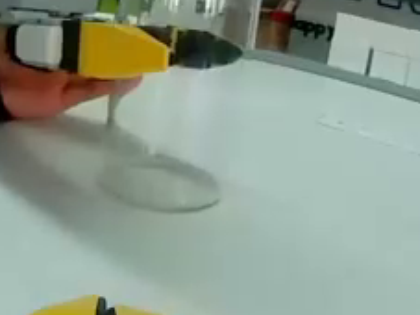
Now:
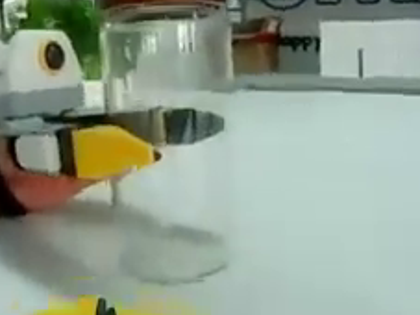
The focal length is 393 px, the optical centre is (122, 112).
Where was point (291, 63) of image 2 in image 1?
[300, 48]
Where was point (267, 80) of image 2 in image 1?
[274, 56]
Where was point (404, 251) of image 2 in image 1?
[399, 233]
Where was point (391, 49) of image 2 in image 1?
[402, 56]
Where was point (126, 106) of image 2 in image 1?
moved
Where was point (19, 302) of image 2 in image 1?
out of view
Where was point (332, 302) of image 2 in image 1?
[323, 266]
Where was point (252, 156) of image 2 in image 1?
[251, 114]
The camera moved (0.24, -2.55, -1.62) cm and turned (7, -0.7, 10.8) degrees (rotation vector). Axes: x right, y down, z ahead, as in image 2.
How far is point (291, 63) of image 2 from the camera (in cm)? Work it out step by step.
In image 1: (300, 48)
Lens distortion: too large to triangulate
Depth ≈ 251.8 cm
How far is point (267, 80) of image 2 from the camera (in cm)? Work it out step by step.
In image 1: (274, 56)
Lens distortion: too large to triangulate
Depth ≈ 212.9 cm
